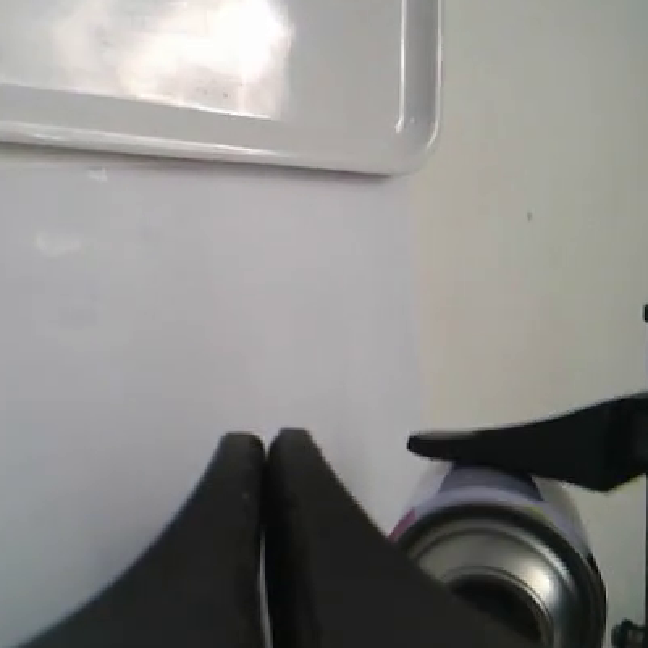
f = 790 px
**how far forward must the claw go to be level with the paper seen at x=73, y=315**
16.0 cm

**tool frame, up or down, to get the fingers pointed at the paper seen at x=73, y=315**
down

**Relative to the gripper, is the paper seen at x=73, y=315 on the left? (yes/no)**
yes

